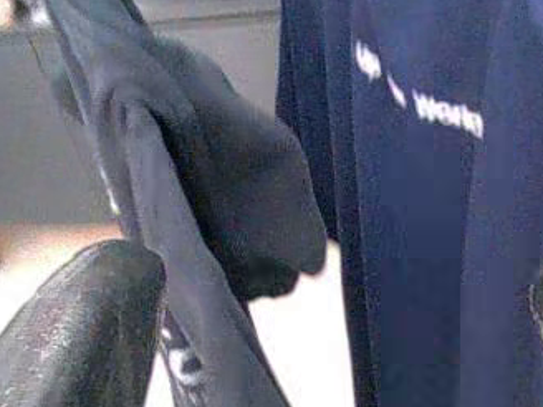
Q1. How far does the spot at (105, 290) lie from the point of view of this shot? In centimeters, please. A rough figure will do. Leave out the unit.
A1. 8

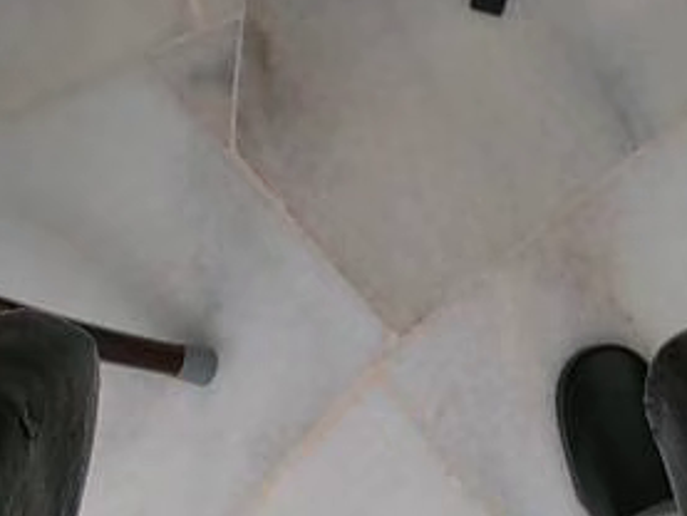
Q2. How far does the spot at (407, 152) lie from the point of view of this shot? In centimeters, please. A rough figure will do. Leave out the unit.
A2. 66

